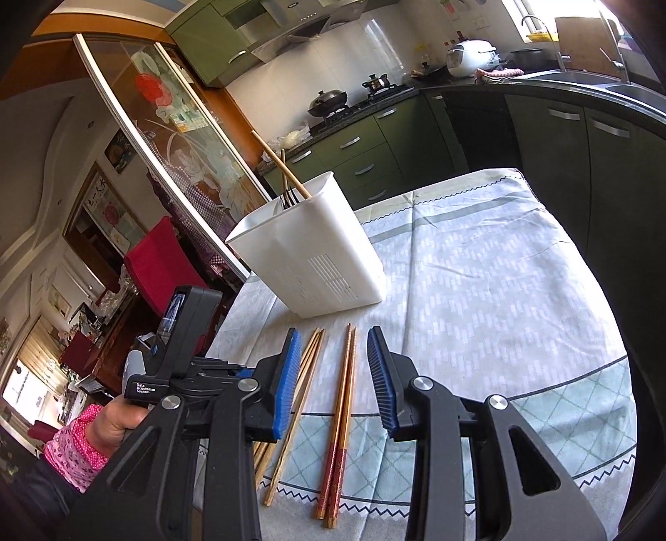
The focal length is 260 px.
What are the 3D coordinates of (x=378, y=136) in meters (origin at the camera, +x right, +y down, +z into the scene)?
(0.319, -0.924, 1.525)

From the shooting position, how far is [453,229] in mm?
331

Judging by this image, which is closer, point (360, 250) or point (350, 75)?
point (360, 250)

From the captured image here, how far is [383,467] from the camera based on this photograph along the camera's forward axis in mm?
166

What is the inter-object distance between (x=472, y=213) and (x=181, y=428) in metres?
0.400

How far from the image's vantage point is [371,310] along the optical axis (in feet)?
1.019

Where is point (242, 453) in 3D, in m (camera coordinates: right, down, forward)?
(-0.023, 0.046, 0.052)

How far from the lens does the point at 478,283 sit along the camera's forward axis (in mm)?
250

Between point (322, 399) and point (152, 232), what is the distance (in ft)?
3.671

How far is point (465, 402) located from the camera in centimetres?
7.3

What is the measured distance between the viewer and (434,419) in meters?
0.062

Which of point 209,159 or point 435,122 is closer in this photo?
point 209,159

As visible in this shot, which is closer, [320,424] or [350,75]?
[320,424]

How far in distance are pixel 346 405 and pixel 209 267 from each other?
1.411m

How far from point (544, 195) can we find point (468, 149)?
2.123 ft

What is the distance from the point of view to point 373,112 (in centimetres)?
142.6

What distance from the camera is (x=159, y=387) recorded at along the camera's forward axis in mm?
150

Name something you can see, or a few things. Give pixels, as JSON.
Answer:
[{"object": "dark kitchen counter", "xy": [583, 100]}]
